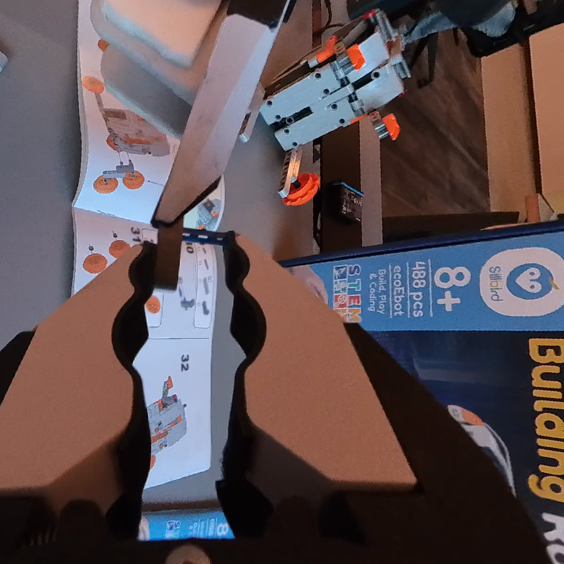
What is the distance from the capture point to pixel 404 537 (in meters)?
0.062

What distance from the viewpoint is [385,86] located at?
37.9 centimetres

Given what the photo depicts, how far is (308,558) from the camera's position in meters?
0.053

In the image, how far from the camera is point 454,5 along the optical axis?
19.8 cm

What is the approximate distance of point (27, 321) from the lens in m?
0.214

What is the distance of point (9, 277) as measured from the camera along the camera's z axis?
0.207 metres

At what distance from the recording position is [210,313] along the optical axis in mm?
330

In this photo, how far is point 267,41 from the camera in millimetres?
126
